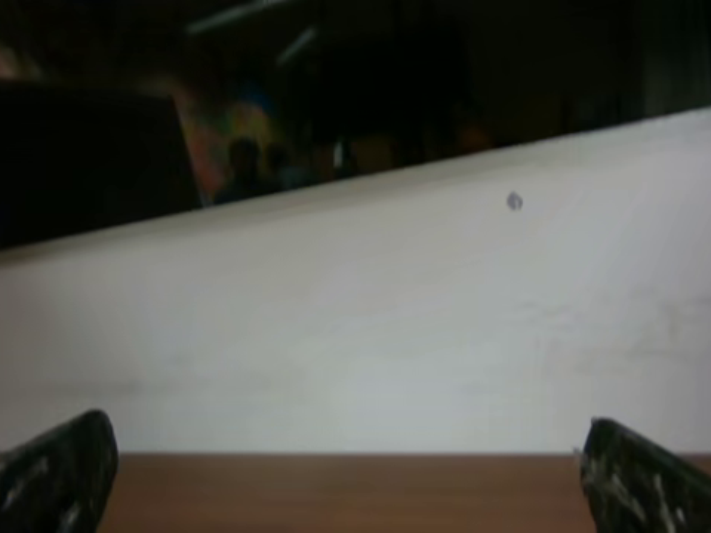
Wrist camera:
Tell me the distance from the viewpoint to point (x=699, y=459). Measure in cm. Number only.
56.4
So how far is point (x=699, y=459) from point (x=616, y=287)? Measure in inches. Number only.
9.0
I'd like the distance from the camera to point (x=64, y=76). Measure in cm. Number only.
80.7
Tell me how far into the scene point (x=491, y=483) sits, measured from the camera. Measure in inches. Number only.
23.5
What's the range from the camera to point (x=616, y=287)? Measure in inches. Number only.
21.9
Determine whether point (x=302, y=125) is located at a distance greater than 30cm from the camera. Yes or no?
yes
